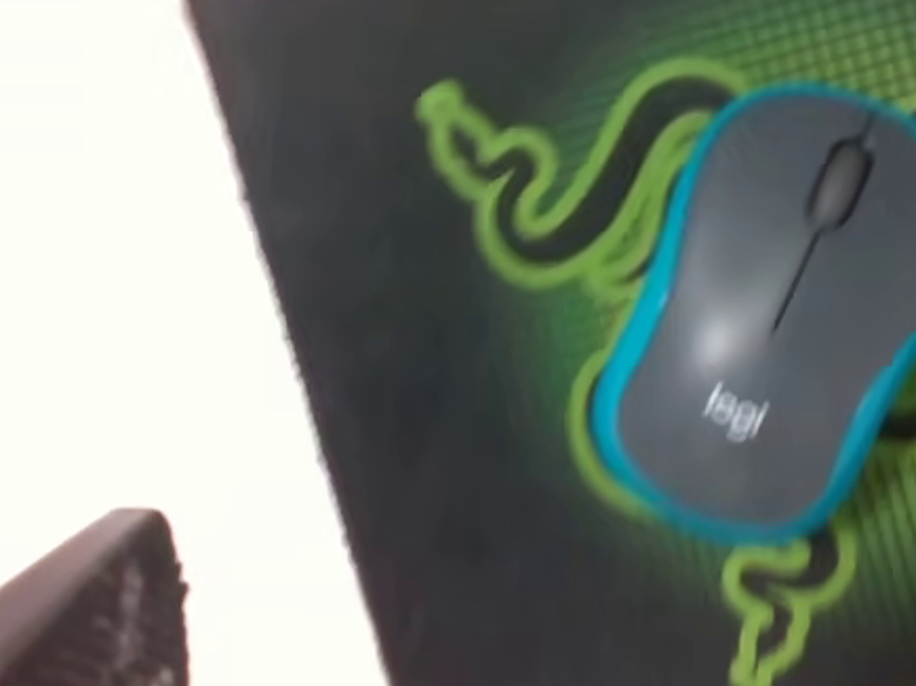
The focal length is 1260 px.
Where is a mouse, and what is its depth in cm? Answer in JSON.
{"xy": [813, 259], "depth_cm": 23.6}
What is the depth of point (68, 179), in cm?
29.3
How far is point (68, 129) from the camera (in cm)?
29.2
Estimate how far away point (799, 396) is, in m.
0.237
